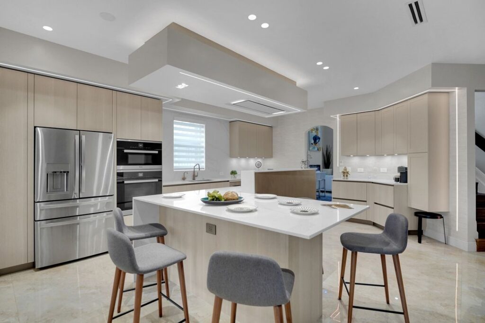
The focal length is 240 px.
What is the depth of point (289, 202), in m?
2.26
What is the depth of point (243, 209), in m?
1.91
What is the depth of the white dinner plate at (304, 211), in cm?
182.1
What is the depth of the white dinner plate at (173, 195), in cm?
267.1
